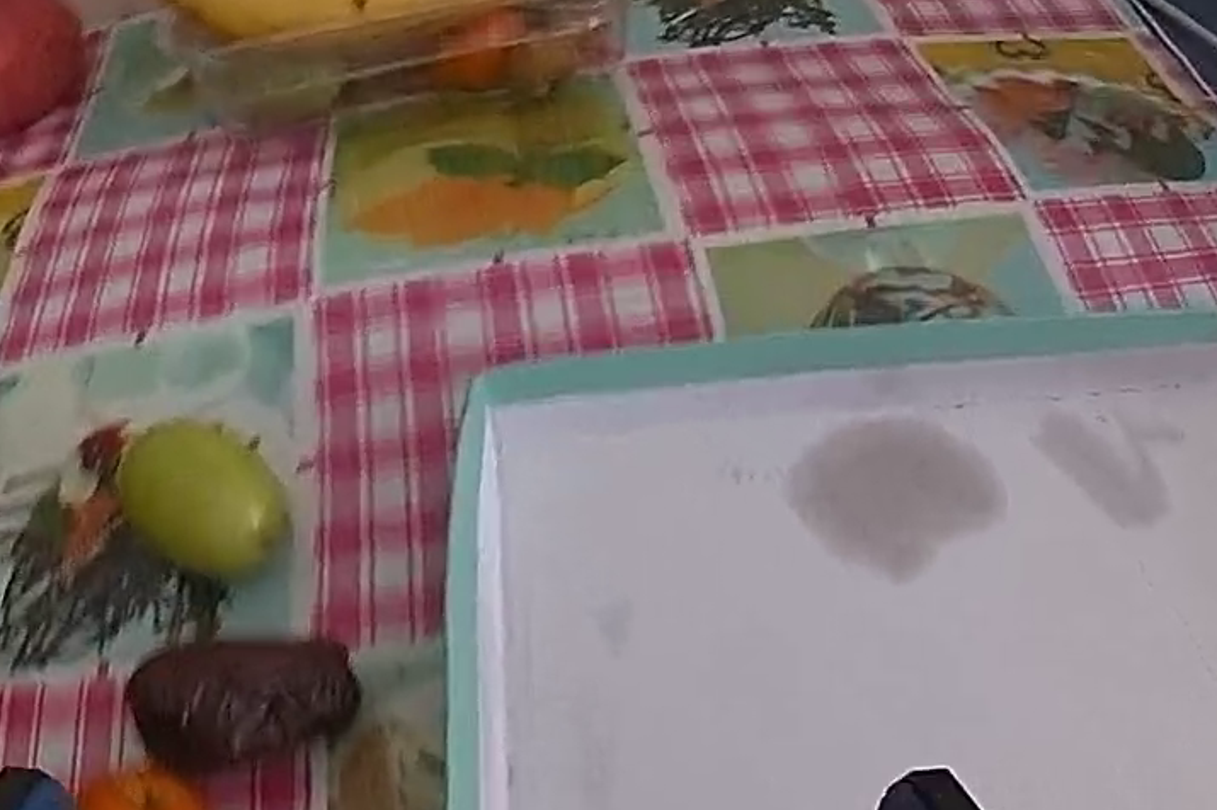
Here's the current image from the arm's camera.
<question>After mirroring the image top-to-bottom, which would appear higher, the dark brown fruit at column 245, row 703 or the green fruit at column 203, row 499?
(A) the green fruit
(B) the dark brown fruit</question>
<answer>B</answer>
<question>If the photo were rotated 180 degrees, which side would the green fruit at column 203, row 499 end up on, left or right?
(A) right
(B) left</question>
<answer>A</answer>
